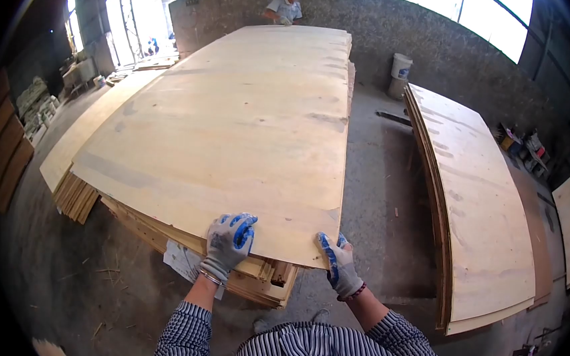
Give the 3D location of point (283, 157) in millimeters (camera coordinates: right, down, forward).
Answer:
(-4, -59, 594)

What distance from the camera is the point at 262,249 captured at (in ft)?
1.426

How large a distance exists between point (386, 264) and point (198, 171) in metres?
1.425

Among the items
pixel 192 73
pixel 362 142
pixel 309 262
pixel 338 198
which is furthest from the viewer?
pixel 362 142

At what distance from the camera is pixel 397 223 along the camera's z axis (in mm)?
1459

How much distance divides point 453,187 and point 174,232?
5.062 ft

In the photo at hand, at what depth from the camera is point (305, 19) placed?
2422 mm

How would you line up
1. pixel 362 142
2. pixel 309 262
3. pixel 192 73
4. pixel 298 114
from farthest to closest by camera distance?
pixel 362 142 > pixel 192 73 > pixel 298 114 > pixel 309 262

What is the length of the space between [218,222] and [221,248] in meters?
0.057

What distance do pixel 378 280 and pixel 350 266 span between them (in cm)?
118.8

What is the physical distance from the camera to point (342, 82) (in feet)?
2.928

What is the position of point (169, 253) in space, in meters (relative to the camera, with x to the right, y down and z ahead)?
(-0.316, 0.206, 0.469)

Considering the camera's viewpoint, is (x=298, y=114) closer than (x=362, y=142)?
Yes

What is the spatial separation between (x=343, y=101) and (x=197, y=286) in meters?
0.800

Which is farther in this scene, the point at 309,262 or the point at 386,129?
the point at 386,129

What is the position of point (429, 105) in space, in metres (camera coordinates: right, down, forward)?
(1.507, -0.750, 1.655)

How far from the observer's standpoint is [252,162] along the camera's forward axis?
0.583m

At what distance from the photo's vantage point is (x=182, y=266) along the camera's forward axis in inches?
18.18

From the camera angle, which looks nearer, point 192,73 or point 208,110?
point 208,110

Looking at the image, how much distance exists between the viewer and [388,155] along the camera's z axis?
187.1 cm

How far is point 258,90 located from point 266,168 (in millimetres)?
452

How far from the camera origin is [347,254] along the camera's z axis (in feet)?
1.333

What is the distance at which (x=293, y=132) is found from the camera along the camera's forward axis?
0.664 metres
